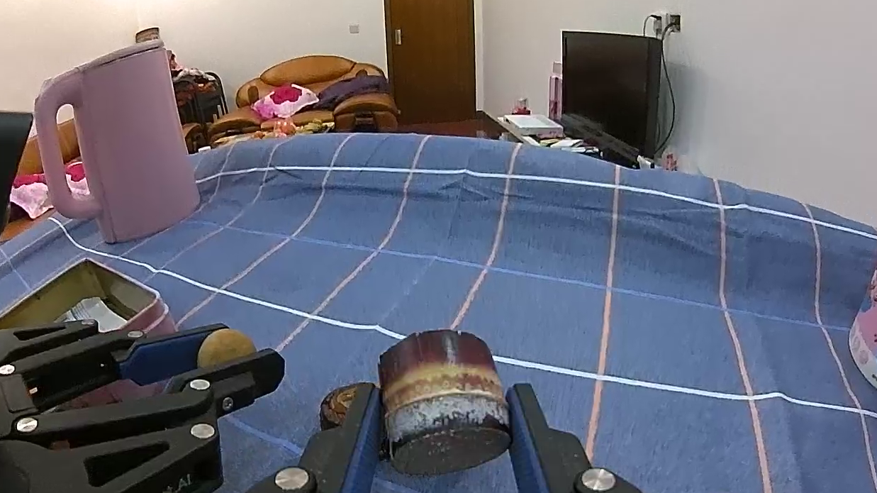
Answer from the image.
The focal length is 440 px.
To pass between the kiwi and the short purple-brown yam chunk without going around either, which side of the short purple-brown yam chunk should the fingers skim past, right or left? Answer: left
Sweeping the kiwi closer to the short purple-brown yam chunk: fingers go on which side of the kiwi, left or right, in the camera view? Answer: left
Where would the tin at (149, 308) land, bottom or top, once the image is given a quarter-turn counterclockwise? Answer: bottom
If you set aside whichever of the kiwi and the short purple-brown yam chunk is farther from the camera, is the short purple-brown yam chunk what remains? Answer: yes
